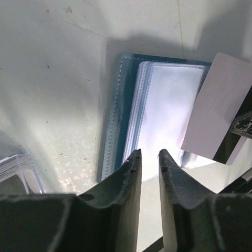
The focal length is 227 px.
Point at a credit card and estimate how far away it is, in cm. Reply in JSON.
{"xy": [229, 107], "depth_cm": 18.2}
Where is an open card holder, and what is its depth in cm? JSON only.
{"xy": [112, 110], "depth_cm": 15.1}
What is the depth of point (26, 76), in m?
0.115
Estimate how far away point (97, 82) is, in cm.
13.9
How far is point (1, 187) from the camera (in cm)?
13.0
